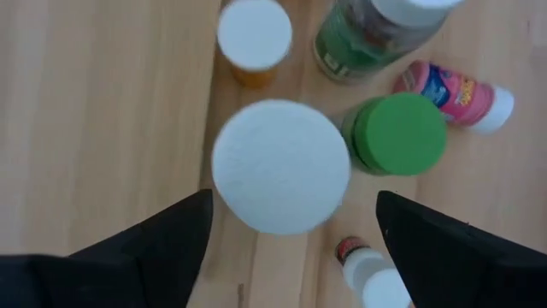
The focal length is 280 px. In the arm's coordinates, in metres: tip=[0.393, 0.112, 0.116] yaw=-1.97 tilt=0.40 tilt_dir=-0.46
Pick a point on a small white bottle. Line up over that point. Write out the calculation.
Small white bottle: pixel (371, 274)
Spot straight below the gripper: (301, 205)
Gap right in the picture ≈ 0.052 m
Gap up in the picture ≈ -0.052 m
Picture right, in the arm's axes = (cos(yaw), sin(yaw)) = (cos(-1.97), sin(-1.97)) = (-0.389, -0.921)
Picture up, in the arm's axes = (-sin(yaw), cos(yaw)) = (0.921, -0.389)
Move = gap right * picture right + gap up * picture up = 0.052 * (-0.389, -0.921) + (-0.052) * (0.921, -0.389) = (-0.068, -0.028) m
Target = tip + move = (0.393, 0.112) + (-0.068, -0.028) = (0.325, 0.084) m
Distance to move = sqrt((-0.068)^2 + (-0.028)^2) = 0.074 m
Lined up to begin with (within 0.02 m)? 0.074 >= 0.02, so no
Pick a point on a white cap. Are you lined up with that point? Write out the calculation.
White cap: pixel (255, 29)
Spot straight below the gripper: (301, 205)
Gap right in the picture ≈ -0.021 m
Gap up in the picture ≈ 0.098 m
Picture right, in the arm's axes = (cos(yaw), sin(yaw)) = (cos(-1.97), sin(-1.97)) = (-0.389, -0.921)
Picture up, in the arm's axes = (-sin(yaw), cos(yaw)) = (0.921, -0.389)
Move = gap right * picture right + gap up * picture up = -0.021 * (-0.389, -0.921) + 0.098 * (0.921, -0.389) = (0.098, -0.019) m
Target = tip + move = (0.393, 0.112) + (0.098, -0.019) = (0.491, 0.093) m
Distance to move = sqrt(0.098^2 + (-0.019)^2) = 0.100 m
Lined up (within 0.02 m)? 0.100 >= 0.02, so no
